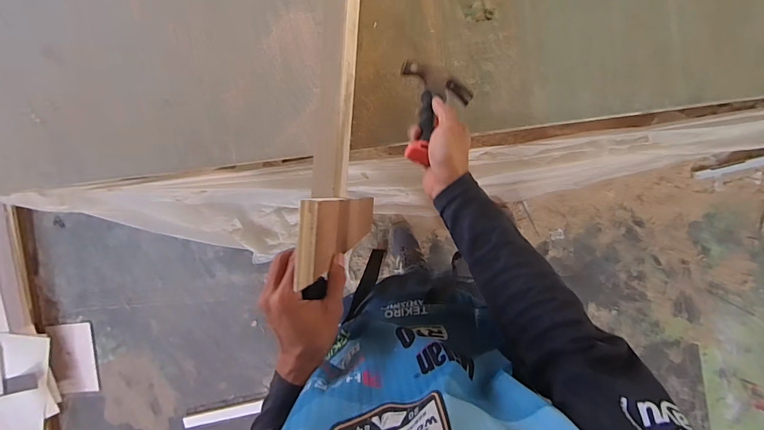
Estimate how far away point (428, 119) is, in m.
0.505
